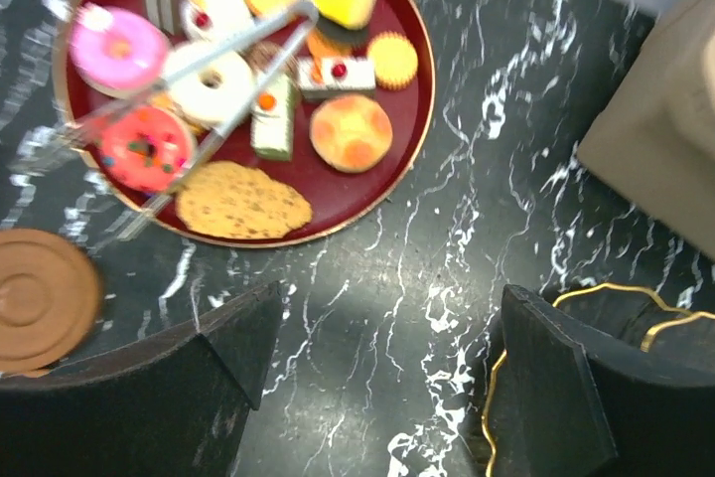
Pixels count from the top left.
How much farther forward along the approach axis is the white doughnut at pixel [210, 104] than the fingertips? about 21.7 cm
Am I, at my fingertips, closer than 20 cm to the brown saucer at pixel [46, 293]? Write 1 for yes and 0 for no. 0
Tell me whether the white doughnut at pixel [210, 104] is left or right of the end effector. left
